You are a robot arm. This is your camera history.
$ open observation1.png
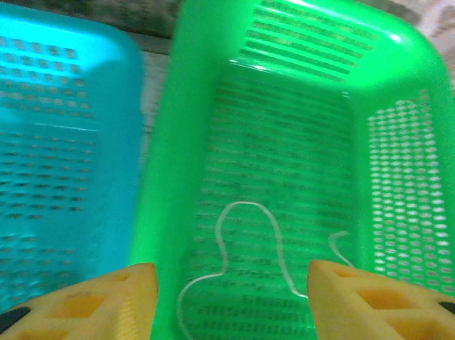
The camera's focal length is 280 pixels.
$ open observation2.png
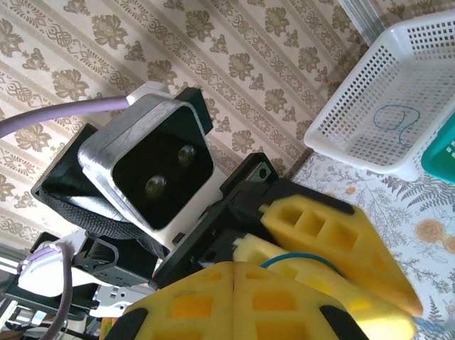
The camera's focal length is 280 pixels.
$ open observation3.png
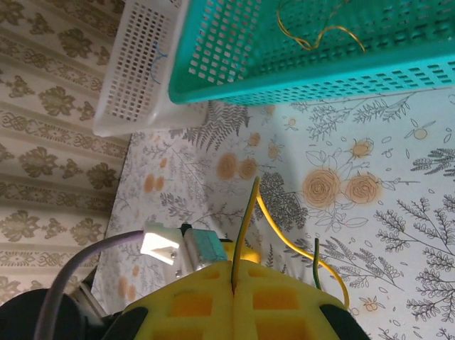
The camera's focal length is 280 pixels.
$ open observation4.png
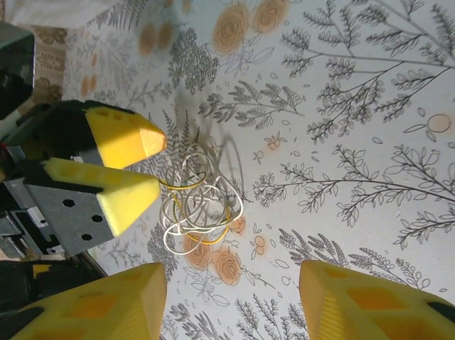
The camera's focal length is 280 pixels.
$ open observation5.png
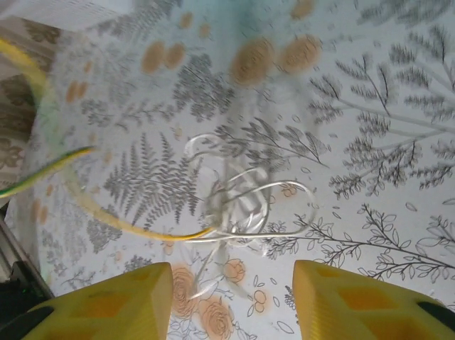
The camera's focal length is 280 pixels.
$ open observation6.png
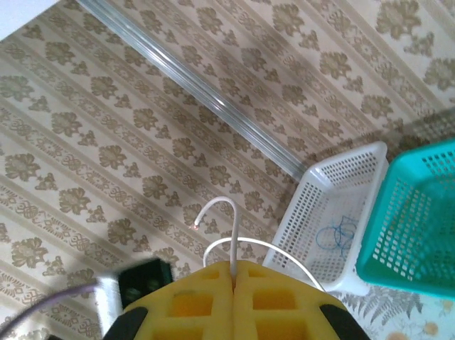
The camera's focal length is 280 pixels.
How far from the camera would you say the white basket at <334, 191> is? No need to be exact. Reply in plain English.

0.78m from the camera.

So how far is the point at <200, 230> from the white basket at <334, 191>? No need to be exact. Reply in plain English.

About 0.39m.

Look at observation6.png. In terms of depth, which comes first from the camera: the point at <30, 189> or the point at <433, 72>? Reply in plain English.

The point at <433, 72> is the nearer one.

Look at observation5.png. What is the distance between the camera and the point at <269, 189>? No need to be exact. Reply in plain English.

0.19m, roughly.

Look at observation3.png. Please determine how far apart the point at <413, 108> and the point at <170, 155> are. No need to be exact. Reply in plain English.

Around 0.38m, point to point.

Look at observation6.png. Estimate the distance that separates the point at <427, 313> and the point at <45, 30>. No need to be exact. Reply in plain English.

Roughly 1.02m.

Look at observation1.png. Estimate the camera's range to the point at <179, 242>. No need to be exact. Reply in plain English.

0.24m or so.

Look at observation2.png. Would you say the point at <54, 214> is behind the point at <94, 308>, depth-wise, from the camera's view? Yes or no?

yes

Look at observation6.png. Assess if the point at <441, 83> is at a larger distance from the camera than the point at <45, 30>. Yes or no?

no

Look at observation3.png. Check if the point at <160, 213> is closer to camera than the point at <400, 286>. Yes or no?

no

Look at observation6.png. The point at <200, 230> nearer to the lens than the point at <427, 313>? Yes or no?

no

